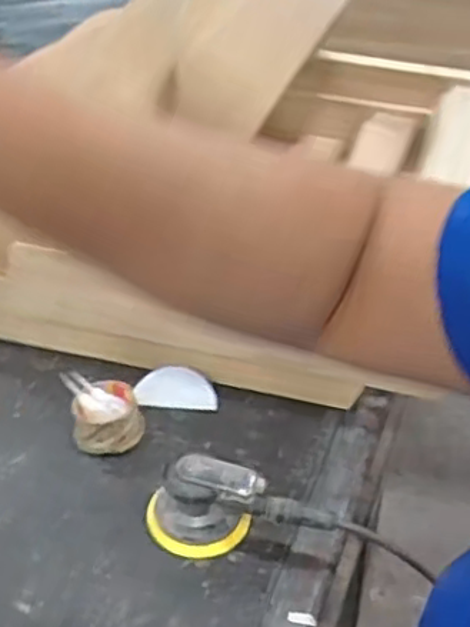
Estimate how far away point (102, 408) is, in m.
1.035
